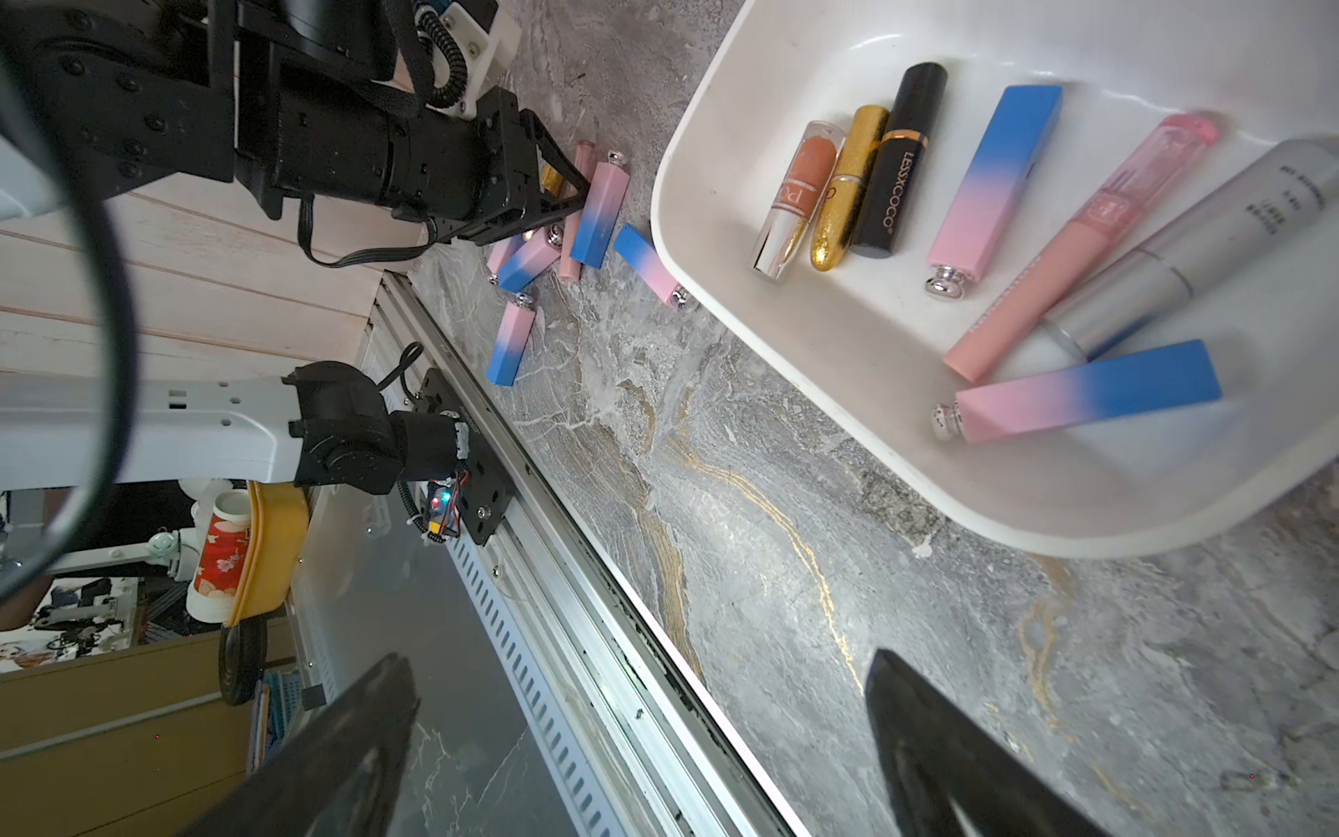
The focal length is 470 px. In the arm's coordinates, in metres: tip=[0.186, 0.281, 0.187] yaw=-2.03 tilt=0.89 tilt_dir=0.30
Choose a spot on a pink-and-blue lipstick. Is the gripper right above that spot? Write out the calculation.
Pink-and-blue lipstick: pixel (1020, 126)
Going straight down, the gripper lands at: (881, 568)
Offset right in the image ≈ 0.068 m
Offset up in the image ≈ 0.173 m
Image right, in the arm's axes = (cos(yaw), sin(yaw)) = (cos(-2.03), sin(-2.03)) = (-0.443, -0.896)
Image up, in the arm's axes = (-sin(yaw), cos(yaw)) = (0.896, -0.443)
Move = offset right × image right + offset up × image up = 0.068 × (-0.443, -0.896) + 0.173 × (0.896, -0.443) = (0.125, -0.138) m
New position = tip + move = (0.186, 0.281) + (0.125, -0.138) = (0.311, 0.143) m
Length of the move = √(0.125² + (-0.138)²) = 0.186 m
Lined up (within 0.02 m)? 0.186 ≥ 0.02, so no
